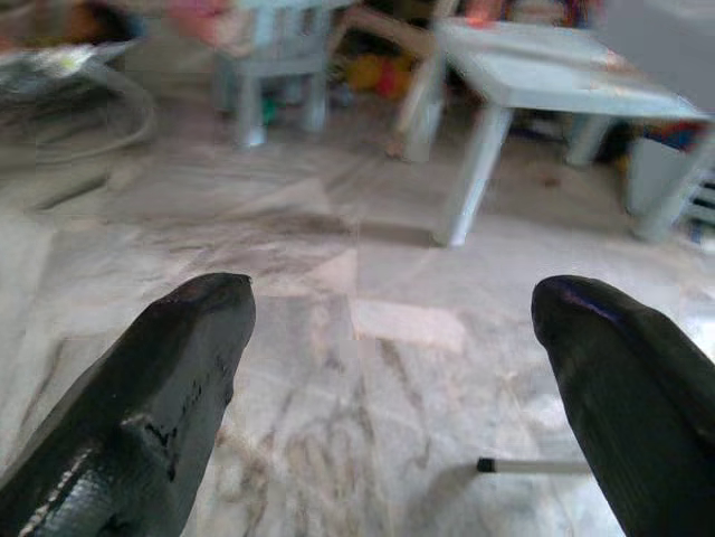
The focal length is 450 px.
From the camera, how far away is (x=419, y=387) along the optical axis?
92.5 centimetres

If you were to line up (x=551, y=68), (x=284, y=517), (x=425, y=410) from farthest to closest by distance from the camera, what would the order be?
1. (x=551, y=68)
2. (x=425, y=410)
3. (x=284, y=517)

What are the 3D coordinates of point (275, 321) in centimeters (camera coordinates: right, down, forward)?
(-18.0, 12.9, 99.8)

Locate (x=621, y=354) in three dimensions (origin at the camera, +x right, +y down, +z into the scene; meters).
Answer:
(0.042, 0.014, 0.071)

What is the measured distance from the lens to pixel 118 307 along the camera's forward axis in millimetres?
969

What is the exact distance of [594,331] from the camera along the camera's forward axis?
7.8 cm

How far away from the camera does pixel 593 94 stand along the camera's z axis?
0.999 metres

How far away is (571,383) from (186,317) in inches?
2.77

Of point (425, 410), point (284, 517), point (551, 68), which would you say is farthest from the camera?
point (551, 68)

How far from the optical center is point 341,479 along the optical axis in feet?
2.569

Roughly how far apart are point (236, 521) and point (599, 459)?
779mm

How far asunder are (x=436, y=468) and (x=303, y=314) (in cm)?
41.9

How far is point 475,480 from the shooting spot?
0.809 m

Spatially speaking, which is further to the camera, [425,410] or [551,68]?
[551,68]

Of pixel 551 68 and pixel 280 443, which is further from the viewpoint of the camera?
pixel 551 68

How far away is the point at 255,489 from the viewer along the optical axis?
754mm

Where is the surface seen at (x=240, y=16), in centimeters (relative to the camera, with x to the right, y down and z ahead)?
(-32.1, -68.0, 124.7)

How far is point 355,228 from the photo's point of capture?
126.0 cm

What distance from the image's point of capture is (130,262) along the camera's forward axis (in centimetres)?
106.7

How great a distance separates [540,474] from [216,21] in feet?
4.590

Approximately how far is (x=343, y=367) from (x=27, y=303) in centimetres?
67.5

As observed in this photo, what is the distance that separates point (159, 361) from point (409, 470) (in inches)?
32.87

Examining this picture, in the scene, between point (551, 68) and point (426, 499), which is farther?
point (551, 68)
